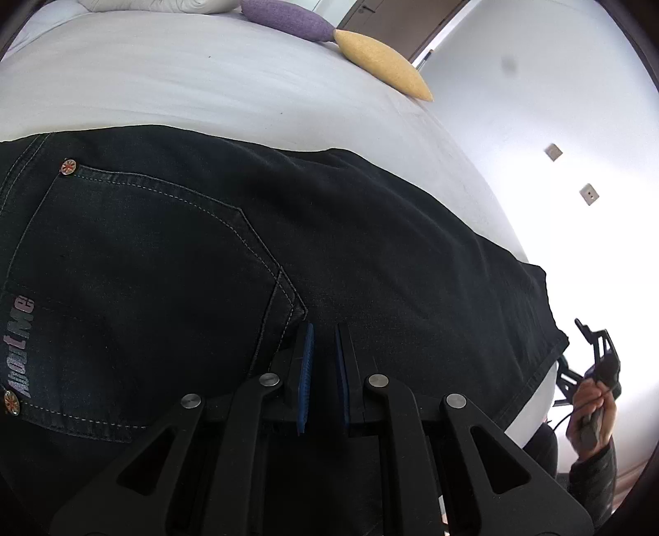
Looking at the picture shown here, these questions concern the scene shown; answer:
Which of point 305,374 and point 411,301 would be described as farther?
point 411,301

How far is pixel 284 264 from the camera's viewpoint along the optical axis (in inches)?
6.02

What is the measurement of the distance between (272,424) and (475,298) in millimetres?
246

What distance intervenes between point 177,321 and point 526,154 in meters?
2.033

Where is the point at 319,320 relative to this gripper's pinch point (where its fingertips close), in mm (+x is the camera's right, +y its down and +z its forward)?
(-3, -4, 15)

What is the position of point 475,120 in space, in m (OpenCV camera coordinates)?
(1.366, -1.331, 1.732)

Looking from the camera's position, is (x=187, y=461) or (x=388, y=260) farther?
(x=388, y=260)

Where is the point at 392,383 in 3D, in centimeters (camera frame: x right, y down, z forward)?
(2.3, 3.9, 7.7)

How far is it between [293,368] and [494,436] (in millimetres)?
73

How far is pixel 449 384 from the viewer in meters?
0.167

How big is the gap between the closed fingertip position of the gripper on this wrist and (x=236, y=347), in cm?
4.6

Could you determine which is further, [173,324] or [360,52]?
[360,52]

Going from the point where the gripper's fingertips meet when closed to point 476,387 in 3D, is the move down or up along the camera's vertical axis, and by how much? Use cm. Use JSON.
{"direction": "down", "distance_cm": 7.1}

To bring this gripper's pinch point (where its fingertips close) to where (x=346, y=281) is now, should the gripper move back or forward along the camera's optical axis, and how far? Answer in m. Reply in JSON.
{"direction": "forward", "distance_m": 0.039}

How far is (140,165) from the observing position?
129 millimetres

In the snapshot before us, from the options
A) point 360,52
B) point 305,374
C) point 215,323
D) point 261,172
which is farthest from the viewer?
point 360,52

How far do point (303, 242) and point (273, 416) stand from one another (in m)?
0.119

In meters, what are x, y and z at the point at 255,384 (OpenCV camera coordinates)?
(-0.023, 0.039, 0.076)

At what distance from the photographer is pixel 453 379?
0.170m

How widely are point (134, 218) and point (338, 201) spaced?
144 millimetres

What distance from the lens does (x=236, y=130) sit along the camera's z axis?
23.0cm

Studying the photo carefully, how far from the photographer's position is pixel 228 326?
12.0cm

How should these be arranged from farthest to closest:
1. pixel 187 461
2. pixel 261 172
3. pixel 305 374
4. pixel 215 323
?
pixel 261 172, pixel 215 323, pixel 305 374, pixel 187 461

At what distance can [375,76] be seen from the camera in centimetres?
77.6

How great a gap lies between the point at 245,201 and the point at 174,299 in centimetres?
8.0

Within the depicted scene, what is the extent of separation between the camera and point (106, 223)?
0.103 metres

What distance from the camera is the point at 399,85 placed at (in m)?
0.782
